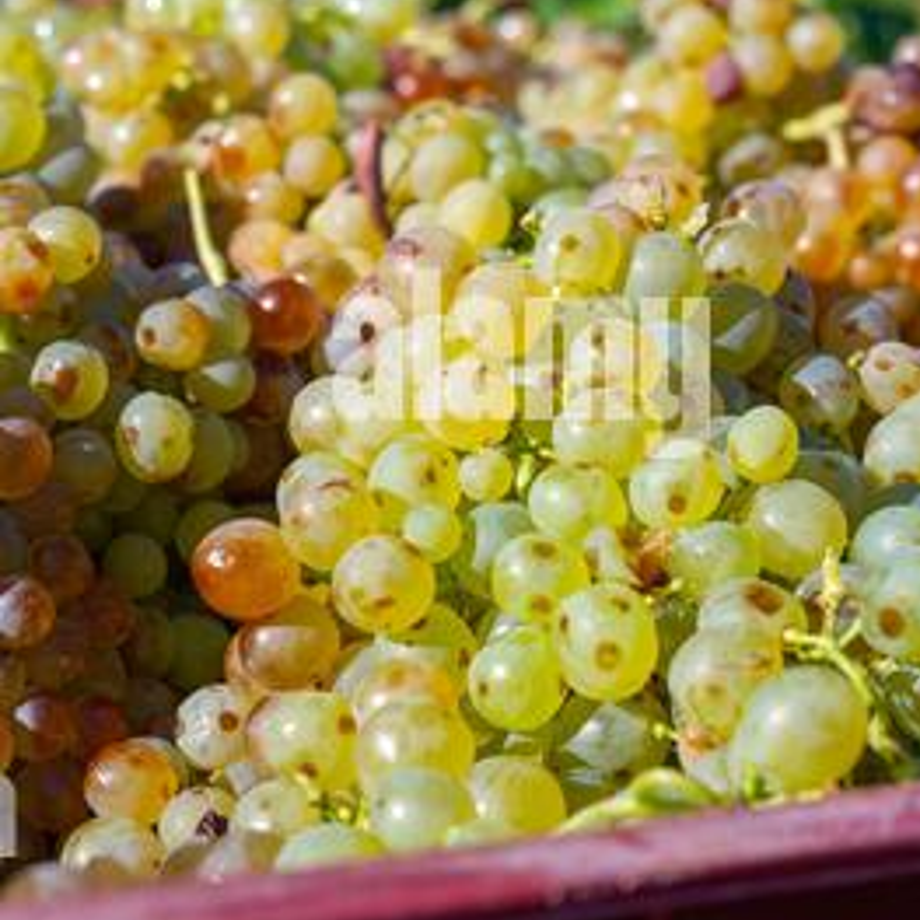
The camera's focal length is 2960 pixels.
Hey, how wide's the green grape seen at (799,732)? 1.8 centimetres
The green grape seen at (799,732) — depth? 34.3 centimetres
